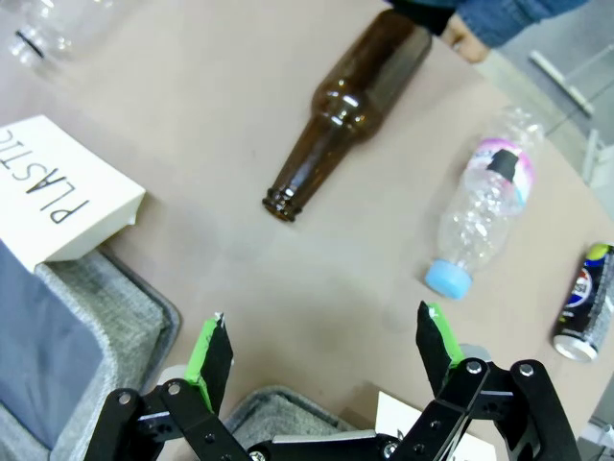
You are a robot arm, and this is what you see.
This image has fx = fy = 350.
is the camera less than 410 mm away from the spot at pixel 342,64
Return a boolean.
true

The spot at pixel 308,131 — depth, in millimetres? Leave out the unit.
248

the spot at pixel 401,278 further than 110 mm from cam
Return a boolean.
true

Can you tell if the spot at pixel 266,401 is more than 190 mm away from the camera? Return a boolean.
true

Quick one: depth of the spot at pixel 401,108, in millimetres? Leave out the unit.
268

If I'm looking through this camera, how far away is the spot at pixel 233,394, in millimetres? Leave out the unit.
241

